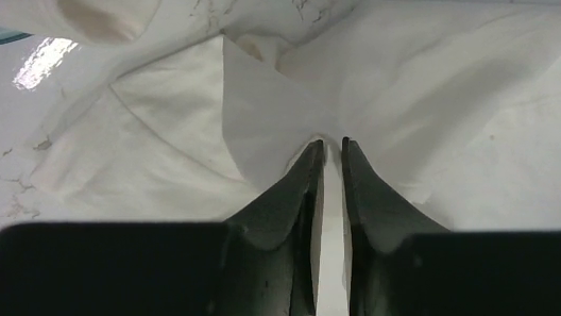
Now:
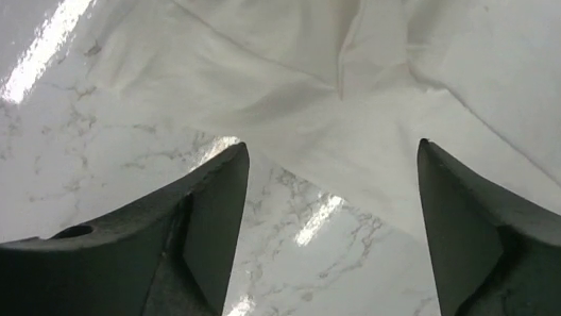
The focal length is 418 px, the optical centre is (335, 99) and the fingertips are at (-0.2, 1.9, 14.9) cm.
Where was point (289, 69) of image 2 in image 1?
[254, 189]
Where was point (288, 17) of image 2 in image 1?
[259, 138]
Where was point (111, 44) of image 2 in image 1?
[60, 145]
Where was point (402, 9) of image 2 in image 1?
[391, 140]
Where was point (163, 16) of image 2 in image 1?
[117, 127]
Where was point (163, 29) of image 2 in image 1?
[116, 141]
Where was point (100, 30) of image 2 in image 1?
[53, 125]
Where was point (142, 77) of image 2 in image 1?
[88, 189]
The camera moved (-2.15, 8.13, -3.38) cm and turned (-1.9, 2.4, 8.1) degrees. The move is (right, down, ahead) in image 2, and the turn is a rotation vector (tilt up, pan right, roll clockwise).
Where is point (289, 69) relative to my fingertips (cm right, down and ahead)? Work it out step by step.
In image 1: (254, 189)
Lens distortion: small
Without the rotation = (254, 189) rotated by (1.9, -2.4, -8.1) degrees = (249, 187)
Parallax in y = 187 − 69 = 118 px
Pixels from centre = 187 − 99 = 88 px
Depth = (focal length × move down − pixels from centre × move ahead) ÷ parallax = (418 × 8.13 − 88 × (-3.38)) ÷ 118 = (3398.34 − (-297.44)) ÷ 118 = 3695.78 ÷ 118 = 31.3 cm
Right of the camera = (x − centre x) × depth ÷ focal length = (289 − 335) × 31.3 ÷ 418 = -3.4 cm
Down from the camera = (y − centre y) × depth ÷ focal length = (69 − 99) × 31.3 ÷ 418 = -2.2 cm
Offset = (right, down, depth) − fingertips = (-3.4, -2.2, 31.3) − (-0.2, 1.9, 14.9) = (-3.2, -4.1, 16.4) cm
Is that point where the fingertips would close? no
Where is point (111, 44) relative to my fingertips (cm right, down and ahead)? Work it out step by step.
In image 1: (60, 145)
Lens distortion: small
Without the rotation = (60, 145) rotated by (1.9, -2.4, -8.1) degrees = (44, 173)
Parallax in y = 173 − 44 = 129 px
Pixels from centre = 173 − 99 = 74 px
Depth = (focal length × move down − pixels from centre × move ahead) ÷ parallax = (418 × 8.13 − 74 × (-3.38)) ÷ 129 = (3398.34 − (-250.12)) ÷ 129 = 3648.46 ÷ 129 = 28.3 cm
Right of the camera ≈ -15.4 cm
Down from the camera ≈ -3.8 cm
Offset = (right, down, depth) − fingertips = (-15.4, -3.8, 28.3) − (-0.2, 1.9, 14.9) = (-15.2, -5.7, 13.4) cm
Is that point where the fingertips would close? no
